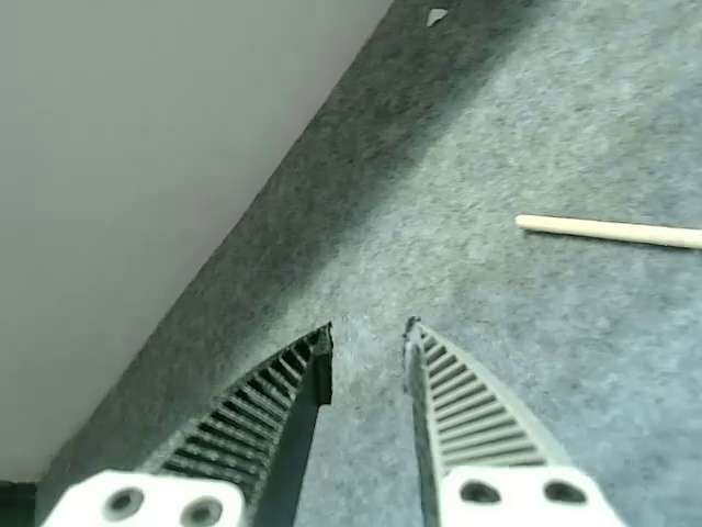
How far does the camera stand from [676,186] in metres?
0.160

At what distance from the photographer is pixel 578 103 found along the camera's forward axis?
19.2 centimetres

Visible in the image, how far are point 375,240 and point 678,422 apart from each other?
0.145 m

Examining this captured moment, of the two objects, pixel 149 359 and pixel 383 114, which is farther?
pixel 149 359

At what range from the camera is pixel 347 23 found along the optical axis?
0.953 feet

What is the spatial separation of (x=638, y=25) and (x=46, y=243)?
1.092 ft

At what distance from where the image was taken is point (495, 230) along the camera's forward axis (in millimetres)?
202

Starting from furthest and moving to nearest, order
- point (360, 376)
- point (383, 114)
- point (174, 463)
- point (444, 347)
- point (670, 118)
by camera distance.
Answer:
point (383, 114) > point (360, 376) > point (670, 118) > point (444, 347) > point (174, 463)

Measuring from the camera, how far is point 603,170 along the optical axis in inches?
7.00

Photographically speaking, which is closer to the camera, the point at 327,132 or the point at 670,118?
the point at 670,118

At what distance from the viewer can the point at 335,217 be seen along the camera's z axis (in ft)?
0.902

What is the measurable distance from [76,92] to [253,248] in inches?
5.08

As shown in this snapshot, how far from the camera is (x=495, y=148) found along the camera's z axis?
213 mm

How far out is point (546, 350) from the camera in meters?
0.174

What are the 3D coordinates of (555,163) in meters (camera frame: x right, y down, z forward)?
(0.079, -0.039, 0.192)

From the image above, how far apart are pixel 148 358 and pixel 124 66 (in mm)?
220

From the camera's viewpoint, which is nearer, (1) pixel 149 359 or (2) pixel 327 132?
(2) pixel 327 132

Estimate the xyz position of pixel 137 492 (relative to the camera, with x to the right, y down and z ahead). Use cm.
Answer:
(-3.2, 3.4, 7.5)

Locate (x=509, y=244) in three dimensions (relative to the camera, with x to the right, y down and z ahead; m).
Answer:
(0.062, -0.008, 0.196)

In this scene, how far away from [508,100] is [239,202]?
198 millimetres

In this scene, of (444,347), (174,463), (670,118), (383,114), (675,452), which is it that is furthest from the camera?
(383,114)

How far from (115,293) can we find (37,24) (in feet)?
0.618

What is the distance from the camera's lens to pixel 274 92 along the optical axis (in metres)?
0.301
